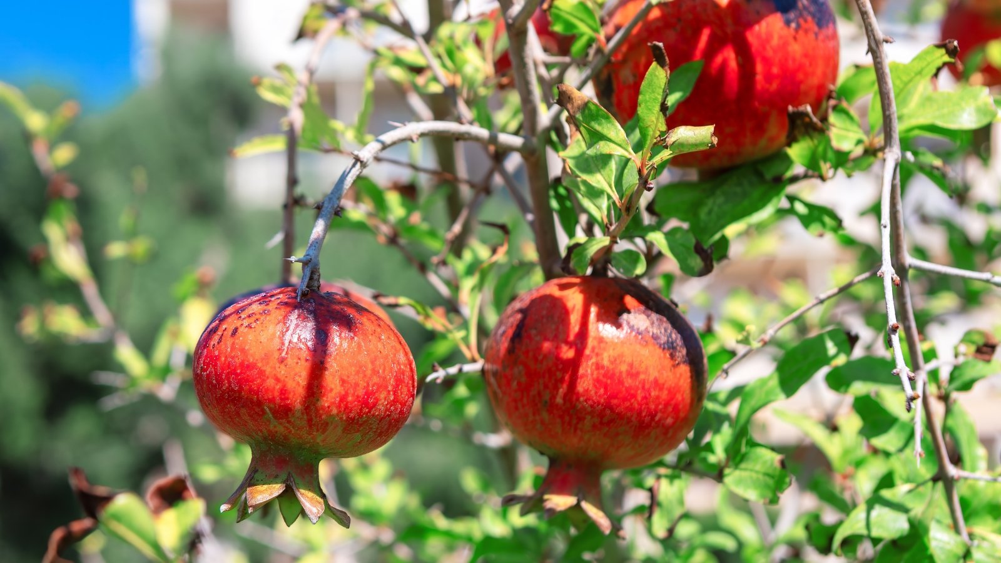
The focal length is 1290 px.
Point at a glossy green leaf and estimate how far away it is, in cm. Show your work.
Pixel: (722, 201)
Endpoints: (657, 211), (785, 189)
Span in pixels = sqrt((785 - 657)^2 + (211 - 189)^2) = 130 px
Actual span ≈ 5.4 cm
Distance from the camera = focal length * actual span / span in pixels = 1290 * 5.4 / 130 = 53.6 cm
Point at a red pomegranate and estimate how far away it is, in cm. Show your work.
Pixel: (594, 385)
Endpoints: (564, 509), (615, 278)
Span in pixels = sqrt((615 - 564)^2 + (509 - 278)^2) = 237 px
Actual span ≈ 8.7 cm
Distance from the camera = focal length * actual span / span in pixels = 1290 * 8.7 / 237 = 47.4 cm
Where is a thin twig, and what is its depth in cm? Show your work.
Pixel: (293, 139)
Endpoints: (279, 279), (330, 19)
Span in pixels = sqrt((330 - 279)^2 + (279 - 19)^2) = 265 px
Actual span ≈ 12.0 cm
Distance from the camera = focal length * actual span / span in pixels = 1290 * 12.0 / 265 = 58.4 cm
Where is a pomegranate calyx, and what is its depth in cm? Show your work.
Pixel: (283, 488)
Endpoints: (243, 479), (350, 517)
Span in pixels = sqrt((350 - 243)^2 + (517 - 479)^2) = 114 px
Actual span ≈ 3.9 cm
Distance from the camera = focal length * actual span / span in pixels = 1290 * 3.9 / 114 = 44.1 cm
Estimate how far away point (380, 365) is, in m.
0.441
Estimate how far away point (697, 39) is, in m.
0.506
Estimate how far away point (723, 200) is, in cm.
53.4
